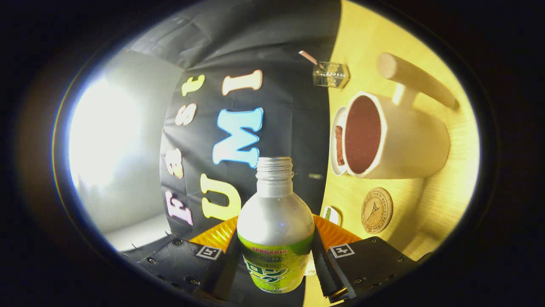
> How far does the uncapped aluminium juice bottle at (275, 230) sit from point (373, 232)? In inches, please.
5.4 inches
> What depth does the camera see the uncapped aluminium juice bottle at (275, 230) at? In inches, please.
3.3 inches
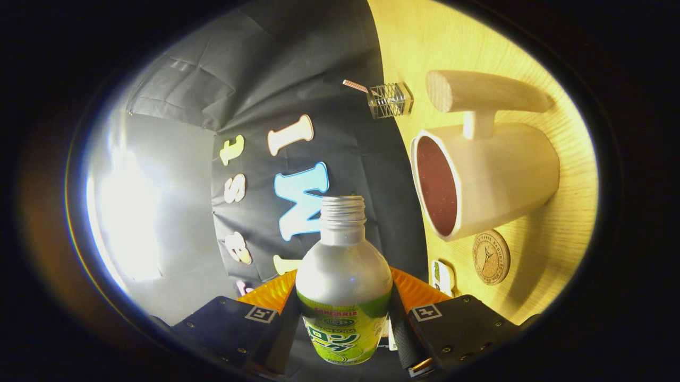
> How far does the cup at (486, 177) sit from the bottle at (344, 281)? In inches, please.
3.6 inches
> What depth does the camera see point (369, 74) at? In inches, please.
27.0 inches
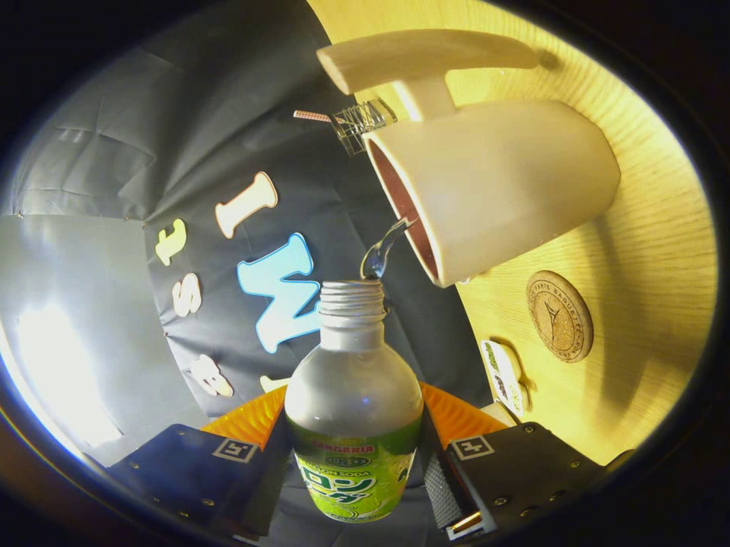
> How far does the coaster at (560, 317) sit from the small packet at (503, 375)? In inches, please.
8.2 inches
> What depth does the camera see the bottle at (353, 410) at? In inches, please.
3.2 inches
